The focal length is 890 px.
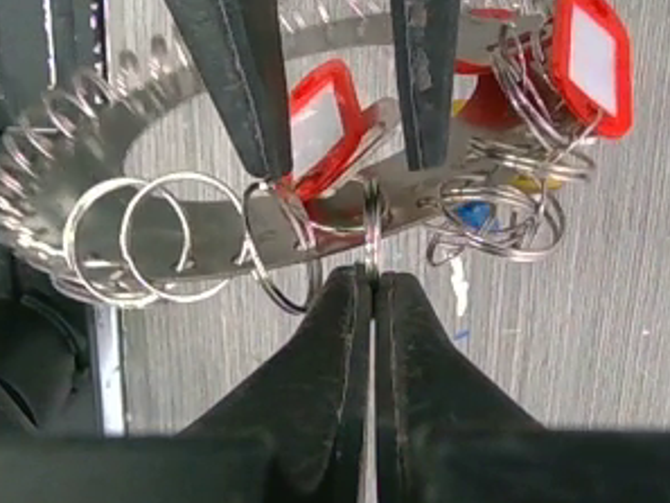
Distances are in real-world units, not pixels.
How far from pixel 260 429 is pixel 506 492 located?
5.1cm

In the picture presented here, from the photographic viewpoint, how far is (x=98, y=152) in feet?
0.56

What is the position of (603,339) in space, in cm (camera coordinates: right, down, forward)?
(12.5, 4.1, 41.1)

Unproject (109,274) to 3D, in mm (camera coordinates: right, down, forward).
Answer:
(-41, 4, 165)

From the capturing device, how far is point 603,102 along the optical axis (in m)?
0.15

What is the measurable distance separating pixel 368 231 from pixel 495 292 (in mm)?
261

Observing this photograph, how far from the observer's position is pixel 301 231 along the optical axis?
0.503 feet

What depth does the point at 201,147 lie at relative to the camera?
1.229ft

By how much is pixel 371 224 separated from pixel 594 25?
0.168 ft

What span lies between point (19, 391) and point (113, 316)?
0.236ft

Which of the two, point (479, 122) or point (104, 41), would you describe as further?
point (104, 41)

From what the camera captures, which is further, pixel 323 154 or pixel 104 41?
pixel 104 41

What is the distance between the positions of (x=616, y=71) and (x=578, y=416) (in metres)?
0.30

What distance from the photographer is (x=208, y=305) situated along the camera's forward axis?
40.6 cm

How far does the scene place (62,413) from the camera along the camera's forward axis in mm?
390

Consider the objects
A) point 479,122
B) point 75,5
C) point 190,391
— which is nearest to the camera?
point 479,122

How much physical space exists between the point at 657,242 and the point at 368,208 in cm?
27.5

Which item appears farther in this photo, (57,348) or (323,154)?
(57,348)

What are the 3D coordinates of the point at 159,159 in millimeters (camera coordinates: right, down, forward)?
(-74, -39, 377)

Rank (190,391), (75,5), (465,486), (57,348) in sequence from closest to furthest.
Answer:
(465,486)
(75,5)
(57,348)
(190,391)

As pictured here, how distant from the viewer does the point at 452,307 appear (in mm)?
404

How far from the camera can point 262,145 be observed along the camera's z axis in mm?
135

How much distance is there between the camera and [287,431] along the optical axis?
0.08 metres
